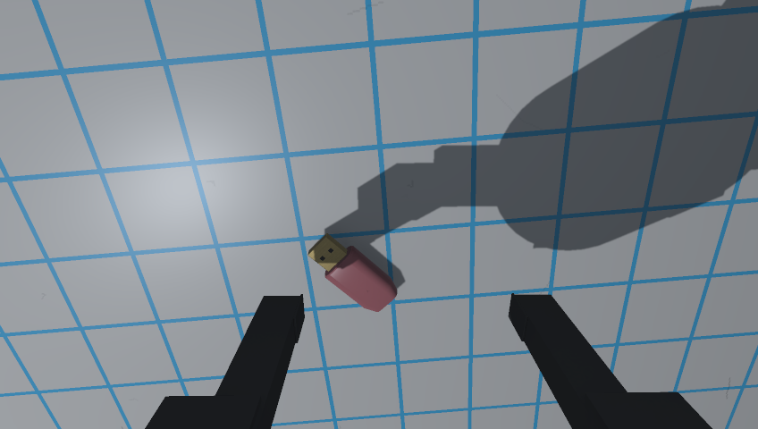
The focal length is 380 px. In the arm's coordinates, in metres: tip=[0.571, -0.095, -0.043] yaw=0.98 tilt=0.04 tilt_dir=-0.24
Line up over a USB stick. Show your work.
USB stick: pixel (354, 273)
Going straight down, the gripper lands at: (400, 259)
Offset right in the picture ≈ -0.020 m
Offset up in the picture ≈ 0.000 m
Picture right, in the arm's axes = (cos(yaw), sin(yaw)) = (cos(0.98), sin(0.98)) = (0.557, 0.830)
Picture up, in the arm's axes = (-sin(yaw), cos(yaw)) = (-0.830, 0.557)
Move = offset right · picture right + offset up · picture up = -0.020 · (0.557, 0.830) + 0.000 · (-0.830, 0.557) = (-0.011, -0.017) m
New position = tip + move = (0.571, -0.095) + (-0.011, -0.017) = (0.560, -0.112) m
Distance to move = √((-0.011)² + (-0.017)²) = 0.02025 m
Lined up already (within 0.02 m)? 0.02025 ≥ 0.02, so no
